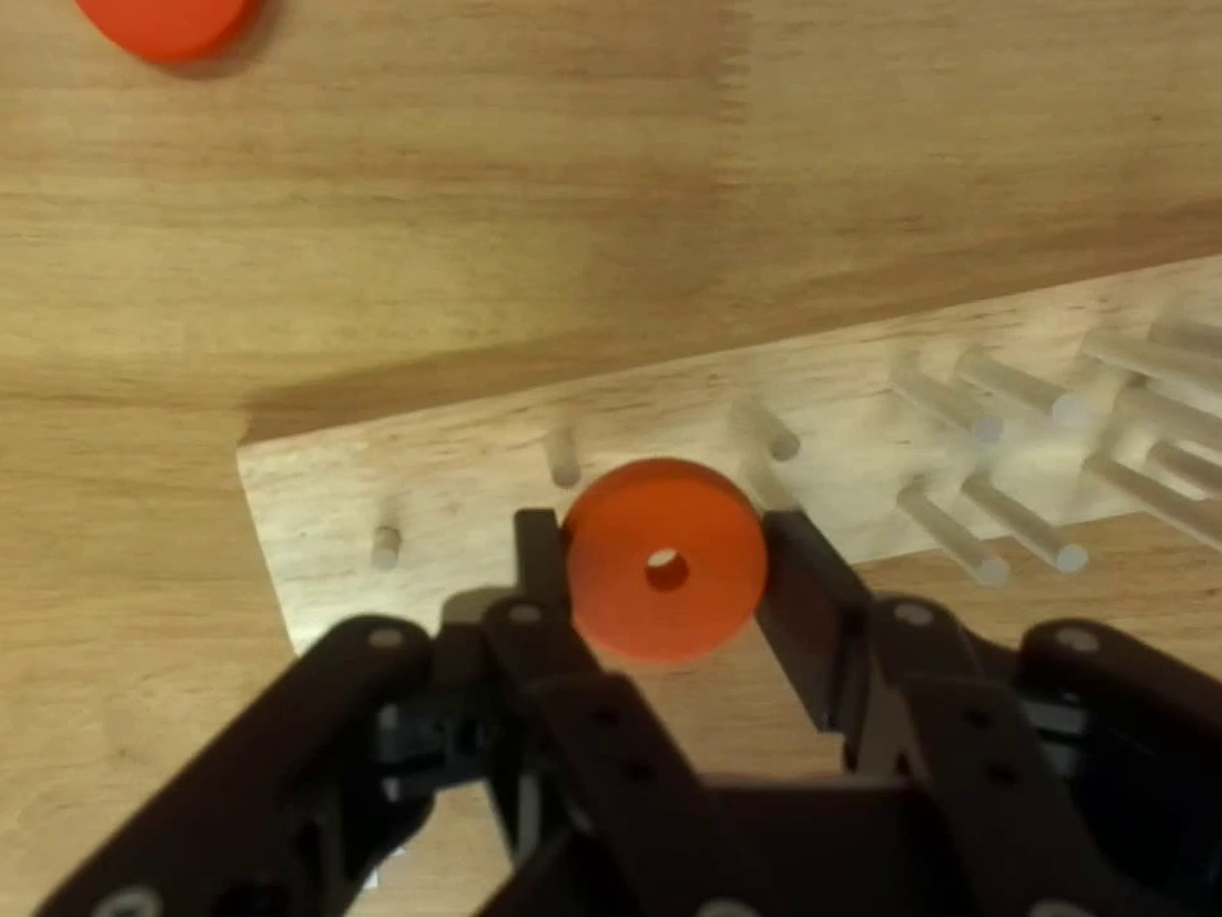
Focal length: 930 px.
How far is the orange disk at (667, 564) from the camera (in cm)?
16.2
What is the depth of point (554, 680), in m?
0.103
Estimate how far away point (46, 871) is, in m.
0.241
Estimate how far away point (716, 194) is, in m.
0.191
